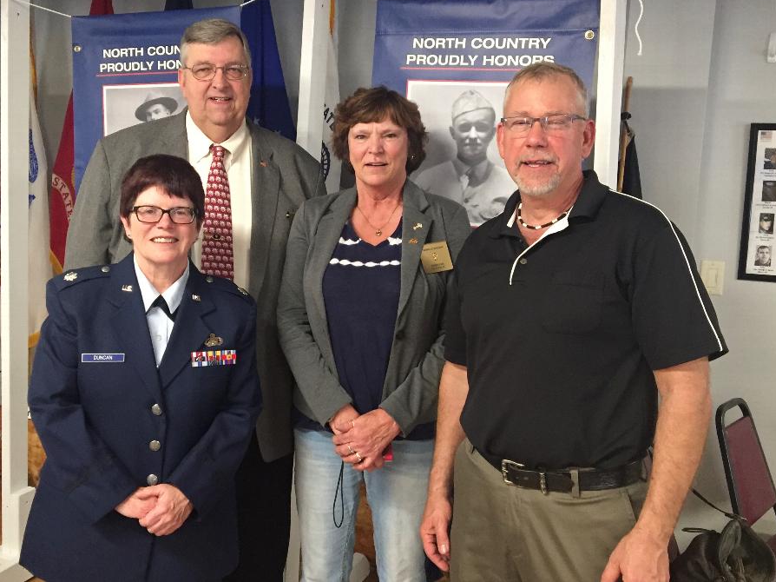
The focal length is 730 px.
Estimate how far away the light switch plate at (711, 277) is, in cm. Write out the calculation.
Edges: (712, 260), (712, 295)
Physical size ~ 13.7 cm
Size in pixels = 295 - 260 = 35 px
Distance = focal length * physical size / size in pixels = 730 * 13.7 / 35 = 285.7 cm
